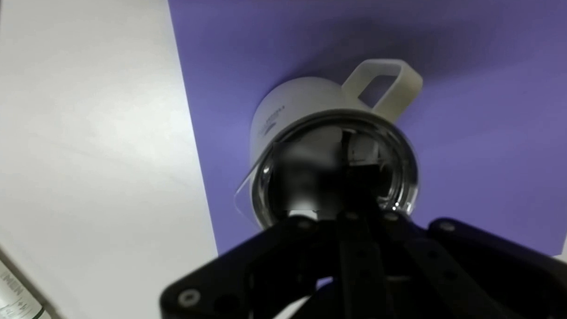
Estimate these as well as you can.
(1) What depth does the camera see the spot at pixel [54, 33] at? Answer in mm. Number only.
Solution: 220
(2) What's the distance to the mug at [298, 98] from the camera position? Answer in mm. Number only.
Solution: 190
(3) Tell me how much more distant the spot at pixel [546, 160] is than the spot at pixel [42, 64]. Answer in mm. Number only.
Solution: 62
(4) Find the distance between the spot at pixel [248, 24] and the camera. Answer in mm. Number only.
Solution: 227
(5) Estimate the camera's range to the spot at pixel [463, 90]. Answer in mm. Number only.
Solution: 258
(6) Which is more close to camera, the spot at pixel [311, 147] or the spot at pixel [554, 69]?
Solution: spot at pixel [311, 147]
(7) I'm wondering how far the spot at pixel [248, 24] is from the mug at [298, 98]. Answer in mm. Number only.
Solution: 73
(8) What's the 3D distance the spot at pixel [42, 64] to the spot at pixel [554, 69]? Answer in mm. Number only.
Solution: 364
